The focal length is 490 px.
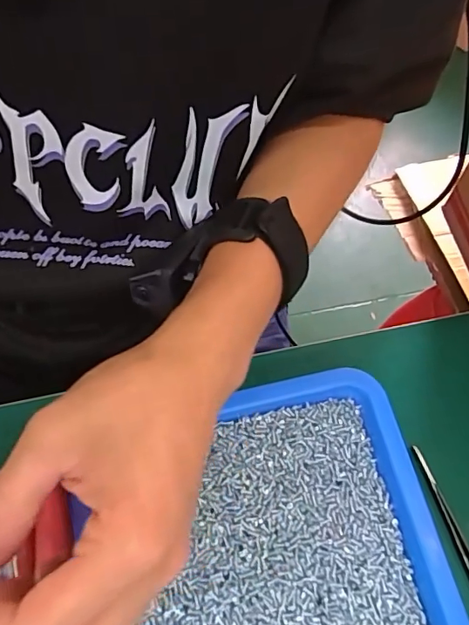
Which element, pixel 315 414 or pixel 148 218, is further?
pixel 148 218

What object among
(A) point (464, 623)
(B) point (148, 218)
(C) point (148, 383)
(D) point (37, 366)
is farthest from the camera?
(D) point (37, 366)

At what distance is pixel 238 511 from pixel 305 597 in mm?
52

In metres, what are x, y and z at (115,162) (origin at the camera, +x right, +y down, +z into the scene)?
(-0.062, -0.078, 0.261)

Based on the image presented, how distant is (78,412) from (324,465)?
0.14m

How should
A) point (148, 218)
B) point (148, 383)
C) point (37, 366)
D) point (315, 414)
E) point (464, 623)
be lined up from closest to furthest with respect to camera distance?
point (148, 383) < point (464, 623) < point (315, 414) < point (148, 218) < point (37, 366)

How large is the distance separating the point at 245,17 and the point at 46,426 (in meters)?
0.18

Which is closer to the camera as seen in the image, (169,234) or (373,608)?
(373,608)

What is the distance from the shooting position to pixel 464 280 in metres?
0.55

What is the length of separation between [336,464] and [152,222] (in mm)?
180

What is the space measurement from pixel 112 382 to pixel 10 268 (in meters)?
0.17

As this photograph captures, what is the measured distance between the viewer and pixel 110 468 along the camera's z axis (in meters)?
0.16

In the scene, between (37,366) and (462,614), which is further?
(37,366)

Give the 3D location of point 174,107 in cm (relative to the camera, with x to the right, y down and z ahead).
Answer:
(-2.8, -9.8, 23.9)

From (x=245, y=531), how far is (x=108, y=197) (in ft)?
0.64

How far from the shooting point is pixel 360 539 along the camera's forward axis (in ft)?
0.81

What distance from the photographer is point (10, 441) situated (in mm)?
249

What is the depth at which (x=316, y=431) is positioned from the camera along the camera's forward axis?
10.71 inches

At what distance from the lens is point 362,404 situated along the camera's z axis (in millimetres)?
275

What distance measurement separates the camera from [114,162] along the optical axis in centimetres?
26.1

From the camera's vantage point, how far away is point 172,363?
7.50 inches

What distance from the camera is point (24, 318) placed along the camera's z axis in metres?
0.35

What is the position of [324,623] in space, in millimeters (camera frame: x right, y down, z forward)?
(44, 152, 234)
